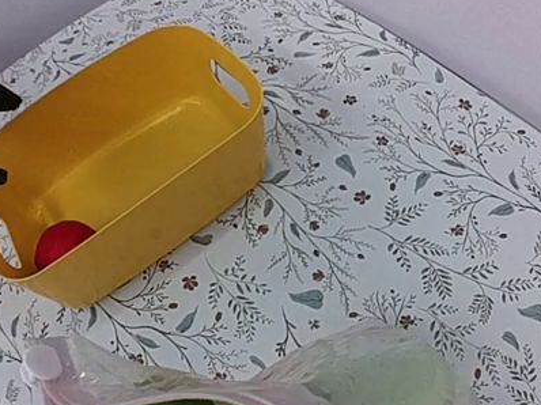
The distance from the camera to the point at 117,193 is 52.7 cm.
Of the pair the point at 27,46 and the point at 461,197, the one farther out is the point at 27,46.
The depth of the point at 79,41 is 71.2 cm.
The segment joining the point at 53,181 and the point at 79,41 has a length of 30.8 cm.
